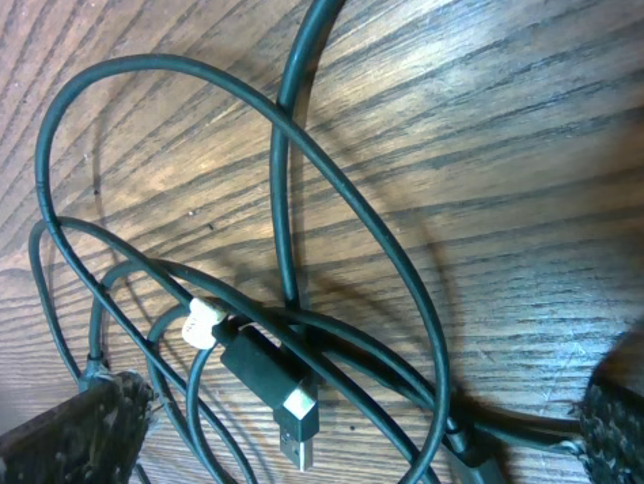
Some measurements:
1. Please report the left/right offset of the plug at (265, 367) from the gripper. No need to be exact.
left 1 in
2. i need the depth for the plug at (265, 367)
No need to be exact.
about 5 in
